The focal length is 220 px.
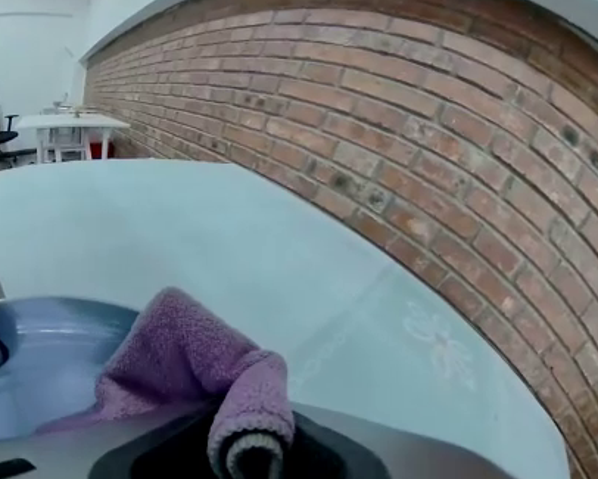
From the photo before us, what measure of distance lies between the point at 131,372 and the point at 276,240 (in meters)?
0.265

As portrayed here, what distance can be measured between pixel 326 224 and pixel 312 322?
312 mm

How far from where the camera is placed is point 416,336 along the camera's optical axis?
273mm

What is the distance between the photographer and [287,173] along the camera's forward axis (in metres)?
0.642

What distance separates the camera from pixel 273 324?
18.5cm

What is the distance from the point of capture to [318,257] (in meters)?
0.343

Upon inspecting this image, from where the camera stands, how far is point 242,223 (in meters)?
0.342

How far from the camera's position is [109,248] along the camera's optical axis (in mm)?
176

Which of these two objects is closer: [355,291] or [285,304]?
[285,304]

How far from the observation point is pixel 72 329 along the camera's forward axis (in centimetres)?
8.8

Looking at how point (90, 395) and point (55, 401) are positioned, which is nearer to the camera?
point (55, 401)

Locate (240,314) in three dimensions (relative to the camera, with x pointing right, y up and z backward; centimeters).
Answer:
(-4.9, -6.4, -17.9)

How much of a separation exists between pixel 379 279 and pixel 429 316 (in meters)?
0.105

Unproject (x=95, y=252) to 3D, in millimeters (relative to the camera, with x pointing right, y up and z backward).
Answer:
(-196, -3, -162)

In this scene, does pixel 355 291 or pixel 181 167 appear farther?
pixel 181 167

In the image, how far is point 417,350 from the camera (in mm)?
249

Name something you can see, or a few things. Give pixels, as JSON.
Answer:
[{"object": "purple fleecy cloth", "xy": [173, 352]}]

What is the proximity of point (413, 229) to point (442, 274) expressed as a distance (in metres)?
0.116
